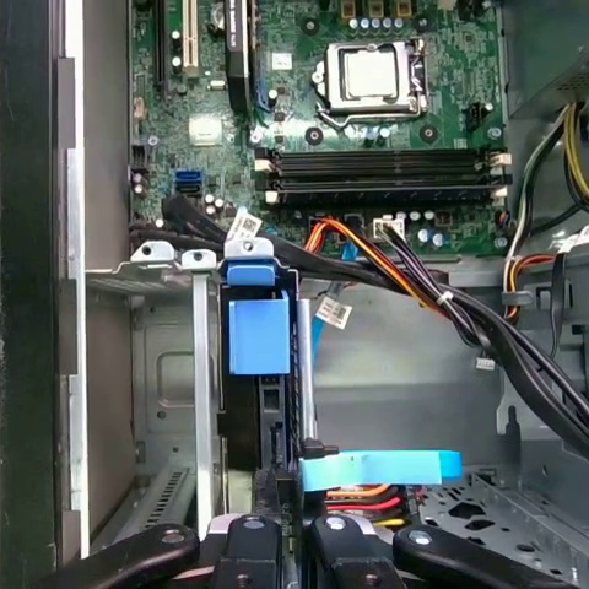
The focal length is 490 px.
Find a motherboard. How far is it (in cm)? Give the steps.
Location: (297, 111)
Opposite edges: (131, 128), (503, 128)
Size in pixels = 503 − 131 = 372 px
Physical size ≈ 24.3 cm
Distance from the camera = focal length × physical size ÷ size in pixels = 490 × 24.3 ÷ 372 = 32.0 cm
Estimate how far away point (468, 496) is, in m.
0.294
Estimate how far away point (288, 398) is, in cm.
17.6
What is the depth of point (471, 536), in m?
0.242
